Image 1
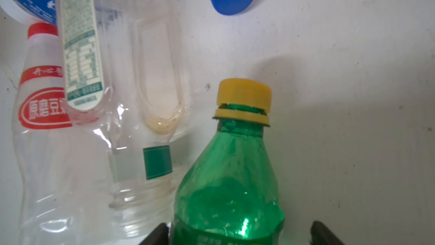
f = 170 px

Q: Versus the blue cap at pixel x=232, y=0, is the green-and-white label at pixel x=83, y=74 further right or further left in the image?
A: Left
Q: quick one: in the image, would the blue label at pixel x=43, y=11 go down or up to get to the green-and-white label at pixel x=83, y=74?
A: Down
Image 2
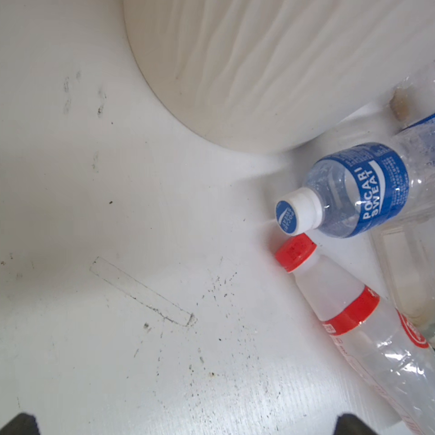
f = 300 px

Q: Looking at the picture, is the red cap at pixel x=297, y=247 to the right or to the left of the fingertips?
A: Right
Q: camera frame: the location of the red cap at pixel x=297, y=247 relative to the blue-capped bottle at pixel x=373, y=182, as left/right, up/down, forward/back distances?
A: Left 45 millimeters, then down 42 millimeters, then forward 21 millimeters
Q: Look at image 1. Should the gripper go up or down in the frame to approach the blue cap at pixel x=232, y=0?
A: Up
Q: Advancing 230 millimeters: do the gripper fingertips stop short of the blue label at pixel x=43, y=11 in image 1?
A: No
